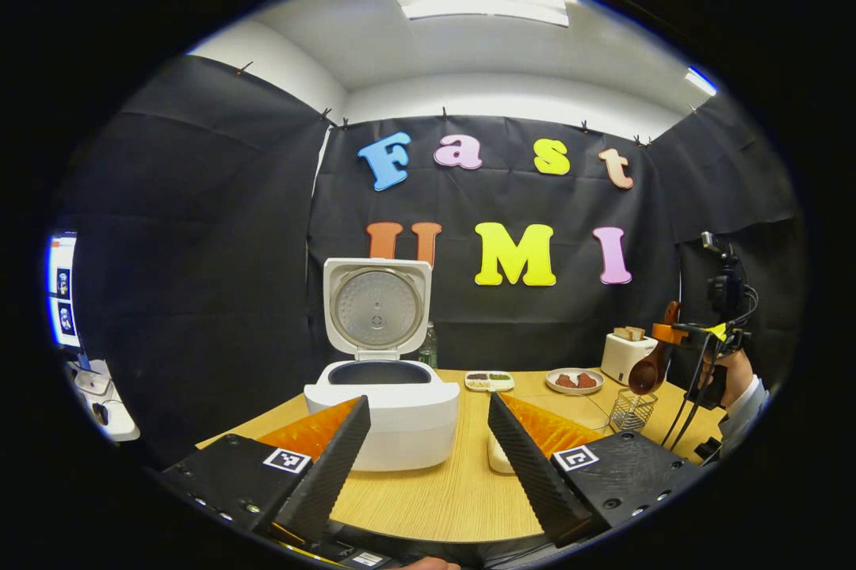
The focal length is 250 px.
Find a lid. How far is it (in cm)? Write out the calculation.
Pixel: (376, 295)
Opposite edges: (324, 309), (428, 309)
Span in the image = 428 - 324 = 104 px
Physical span ≈ 22.2 cm
Distance from the camera = focal length · physical span / span in the image = 250 · 22.2 / 104 = 53.4 cm
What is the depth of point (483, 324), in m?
1.03
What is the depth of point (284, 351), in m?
0.89
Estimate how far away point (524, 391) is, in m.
0.67
